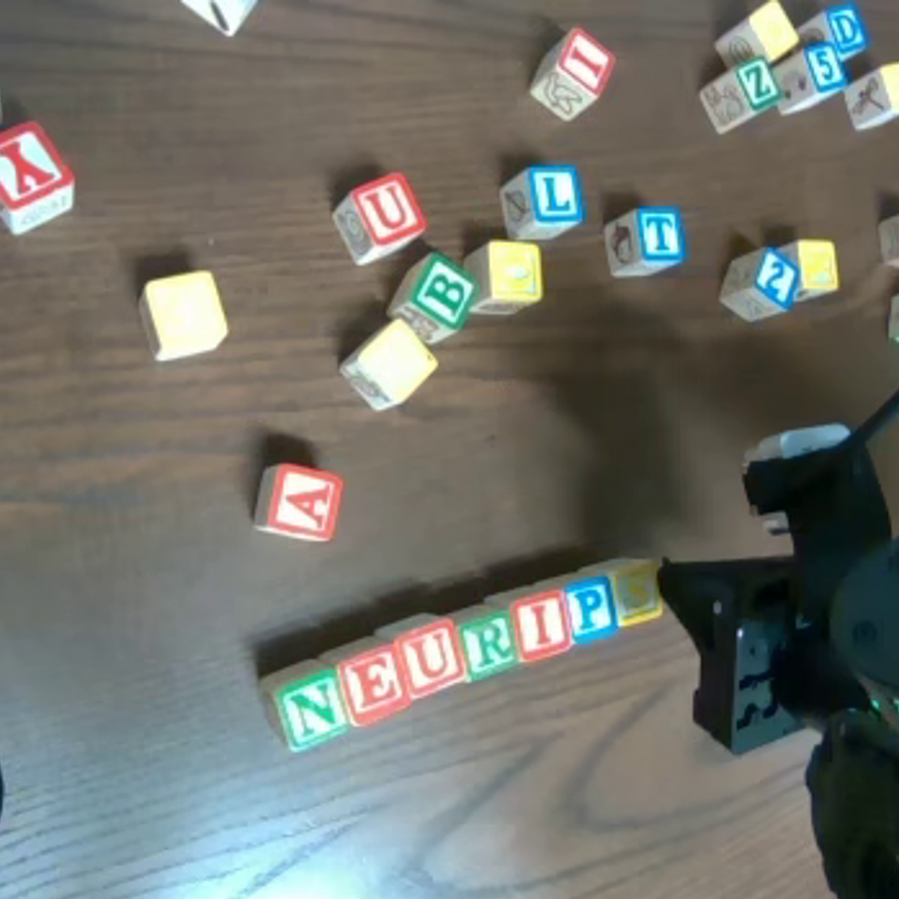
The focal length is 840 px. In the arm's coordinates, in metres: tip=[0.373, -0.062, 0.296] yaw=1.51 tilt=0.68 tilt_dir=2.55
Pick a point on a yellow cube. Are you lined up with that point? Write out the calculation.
Yellow cube: pixel (181, 312)
Where the gripper would land if lowered vertically: (133, 612)
Gap right in the picture: about 0.011 m
Gap up in the picture: about 0.130 m
Picture right, in the arm's axes = (cos(yaw), sin(yaw)) = (cos(1.51), sin(1.51)) = (0.061, 0.998)
Picture up, in the arm's axes = (-sin(yaw), cos(yaw)) = (-0.998, 0.061)
Move = gap right * picture right + gap up * picture up = 0.011 * (0.061, 0.998) + 0.130 * (-0.998, 0.061) = (-0.129, 0.019) m
Goal = tip + move = (0.373, -0.062) + (-0.129, 0.019) = (0.244, -0.043) m
Length of the move = sqrt((-0.129)^2 + 0.019^2) = 0.130 m
Lined up (within 0.02 m)? 0.130 >= 0.02, so no
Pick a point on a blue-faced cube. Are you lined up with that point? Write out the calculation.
Blue-faced cube: pixel (645, 243)
Where the gripper would land if lowered vertically: (133, 612)
Gap right in the picture: about 0.257 m
Gap up in the picture: about 0.199 m
Picture right, in the arm's axes = (cos(yaw), sin(yaw)) = (cos(1.51), sin(1.51)) = (0.061, 0.998)
Picture up, in the arm's axes = (-sin(yaw), cos(yaw)) = (-0.998, 0.061)
Move = gap right * picture right + gap up * picture up = 0.257 * (0.061, 0.998) + 0.199 * (-0.998, 0.061) = (-0.183, 0.269) m
Goal = tip + move = (0.373, -0.062) + (-0.183, 0.269) = (0.190, 0.207) m
Length of the move = sqrt((-0.183)^2 + 0.269^2) = 0.325 m
Lined up (within 0.02 m)? 0.325 >= 0.02, so no
